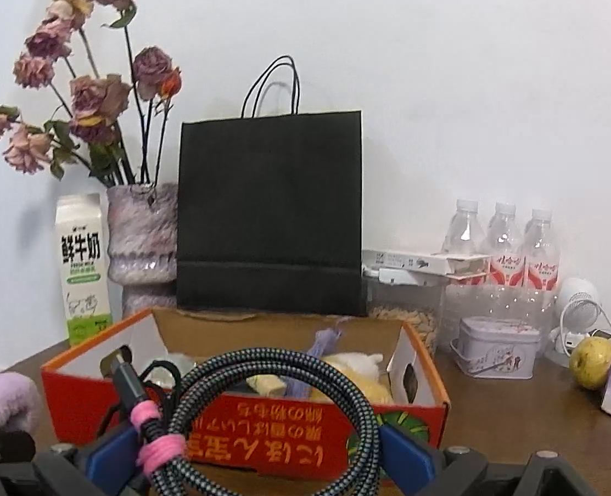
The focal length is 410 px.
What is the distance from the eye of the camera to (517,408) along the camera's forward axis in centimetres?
39.3

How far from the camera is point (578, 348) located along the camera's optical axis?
1.468 feet

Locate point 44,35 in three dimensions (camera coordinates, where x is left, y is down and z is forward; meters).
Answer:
(0.318, -0.300, 0.401)

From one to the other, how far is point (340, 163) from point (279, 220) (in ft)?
0.358

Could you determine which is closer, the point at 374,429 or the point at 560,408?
the point at 374,429

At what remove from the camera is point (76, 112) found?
1.510 feet

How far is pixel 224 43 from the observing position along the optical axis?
64.1 centimetres

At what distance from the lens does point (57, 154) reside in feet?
1.712

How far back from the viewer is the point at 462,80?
586mm

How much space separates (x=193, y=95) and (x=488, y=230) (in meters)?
0.526

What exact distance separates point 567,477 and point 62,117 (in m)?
0.897

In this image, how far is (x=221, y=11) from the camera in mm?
635

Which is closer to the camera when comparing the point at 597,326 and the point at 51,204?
the point at 597,326

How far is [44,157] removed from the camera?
494mm

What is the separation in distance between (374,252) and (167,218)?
29.6 cm

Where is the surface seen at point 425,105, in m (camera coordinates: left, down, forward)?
(-0.190, -0.231, 0.601)

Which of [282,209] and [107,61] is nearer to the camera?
[282,209]
